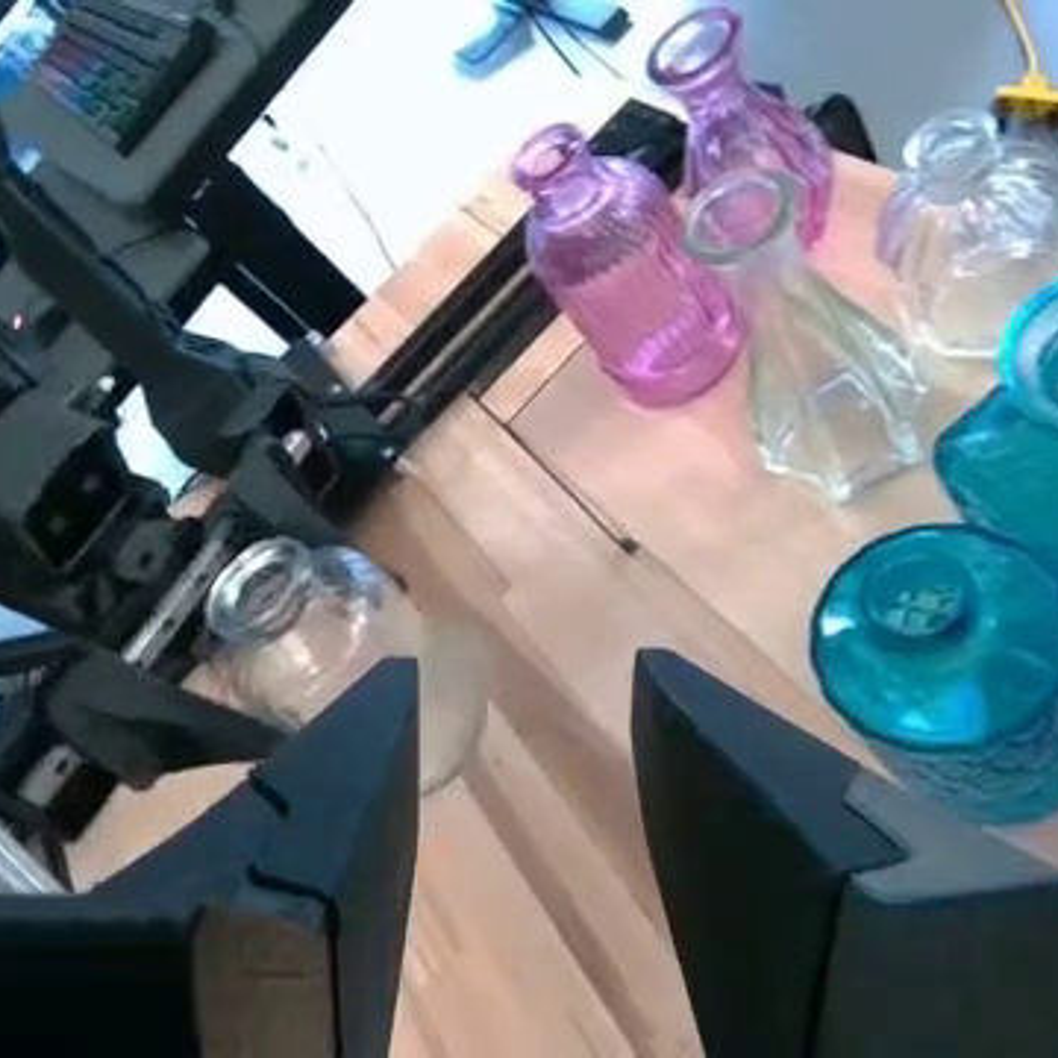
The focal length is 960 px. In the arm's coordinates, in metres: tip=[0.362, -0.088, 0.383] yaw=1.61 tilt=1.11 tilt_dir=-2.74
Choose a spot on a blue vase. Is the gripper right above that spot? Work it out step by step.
Blue vase: pixel (941, 627)
Going straight down, the gripper lands at: (979, 1015)
Gap right in the image ≈ 0.032 m, after correcting for the viewing angle (in raw pixels, the point is left of the landing spot)
Gap up in the image ≈ 0.069 m
Image right, in the arm's axes = (cos(yaw), sin(yaw)) = (cos(1.61), sin(1.61)) = (-0.039, 0.999)
Image up, in the arm's axes = (-sin(yaw), cos(yaw)) = (-0.999, -0.039)
Move = gap right × image right + gap up × image up = 0.032 × (-0.039, 0.999) + 0.069 × (-0.999, -0.039) = (-0.070, 0.029) m
Target = tip + move = (0.362, -0.088) + (-0.070, 0.029) = (0.292, -0.059) m
Length of the move = √((-0.070)² + 0.029²) = 0.076 m
Lined up (within 0.02 m)? 0.076 ≥ 0.02, so no
